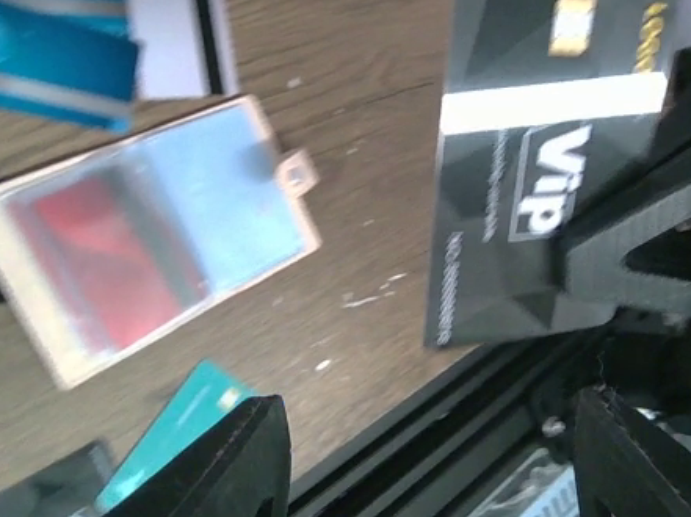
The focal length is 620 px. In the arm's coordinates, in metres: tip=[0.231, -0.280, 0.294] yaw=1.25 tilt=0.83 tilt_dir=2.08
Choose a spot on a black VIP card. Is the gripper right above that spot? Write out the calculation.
Black VIP card: pixel (560, 58)
Spot straight below the gripper: (117, 338)
Offset right in the image ≈ 0.035 m
Offset up in the image ≈ 0.070 m
Image right, in the arm's axes = (cos(yaw), sin(yaw)) = (cos(1.25), sin(1.25)) = (0.315, 0.949)
Image up, in the arm's axes = (-sin(yaw), cos(yaw)) = (-0.949, 0.315)
Move = offset right × image right + offset up × image up = 0.035 × (0.315, 0.949) + 0.070 × (-0.949, 0.315) = (-0.055, 0.055) m
New position = tip + move = (0.231, -0.280) + (-0.055, 0.055) = (0.176, -0.225) m
Distance to move = √((-0.055)² + 0.055²) = 0.078 m
Lined up (within 0.02 m)? 0.078 ≥ 0.02, so no
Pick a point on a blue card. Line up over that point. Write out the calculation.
Blue card: pixel (10, 58)
Spot straight below the gripper: (117, 338)
Offset right in the image ≈ -0.056 m
Offset up in the image ≈ 0.140 m
Image right, in the arm's axes = (cos(yaw), sin(yaw)) = (cos(1.25), sin(1.25)) = (0.315, 0.949)
Image up, in the arm's axes = (-sin(yaw), cos(yaw)) = (-0.949, 0.315)
Move = offset right × image right + offset up × image up = -0.056 × (0.315, 0.949) + 0.140 × (-0.949, 0.315) = (-0.150, -0.009) m
New position = tip + move = (0.231, -0.280) + (-0.150, -0.009) = (0.081, -0.289) m
Distance to move = √((-0.150)² + (-0.009)²) = 0.150 m
Already lined up (within 0.02 m)? 0.150 ≥ 0.02, so no
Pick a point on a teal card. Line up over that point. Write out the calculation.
Teal card: pixel (209, 395)
Spot straight below the gripper: (117, 338)
Offset right in the image ≈ 0.051 m
Offset up in the image ≈ -0.034 m
Image right, in the arm's axes = (cos(yaw), sin(yaw)) = (cos(1.25), sin(1.25)) = (0.315, 0.949)
Image up, in the arm's axes = (-sin(yaw), cos(yaw)) = (-0.949, 0.315)
Move = offset right × image right + offset up × image up = 0.051 × (0.315, 0.949) + (-0.034) × (-0.949, 0.315) = (0.048, 0.038) m
New position = tip + move = (0.231, -0.280) + (0.048, 0.038) = (0.279, -0.242) m
Distance to move = √(0.048² + 0.038²) = 0.061 m
Already lined up (within 0.02 m)? 0.061 ≥ 0.02, so no
